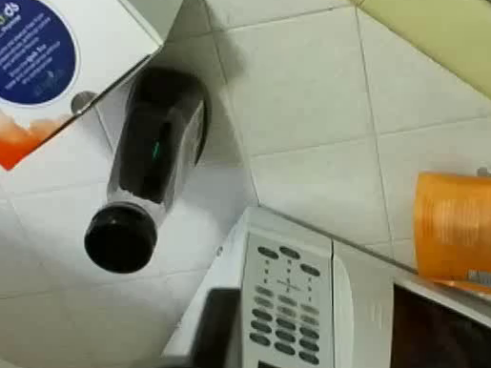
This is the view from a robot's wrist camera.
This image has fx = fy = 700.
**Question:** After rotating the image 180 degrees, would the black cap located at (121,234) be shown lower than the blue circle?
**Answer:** No.

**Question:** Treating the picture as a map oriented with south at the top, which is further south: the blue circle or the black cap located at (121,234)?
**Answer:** The blue circle.

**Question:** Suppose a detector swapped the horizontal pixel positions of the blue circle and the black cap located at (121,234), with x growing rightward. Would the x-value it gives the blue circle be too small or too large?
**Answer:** Too large.

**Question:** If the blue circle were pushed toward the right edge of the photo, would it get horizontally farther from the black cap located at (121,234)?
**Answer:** No.

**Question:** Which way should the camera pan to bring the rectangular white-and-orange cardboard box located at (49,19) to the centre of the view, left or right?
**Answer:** Left.

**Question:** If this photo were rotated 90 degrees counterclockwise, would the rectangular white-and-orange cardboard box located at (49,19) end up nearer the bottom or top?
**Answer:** Bottom.

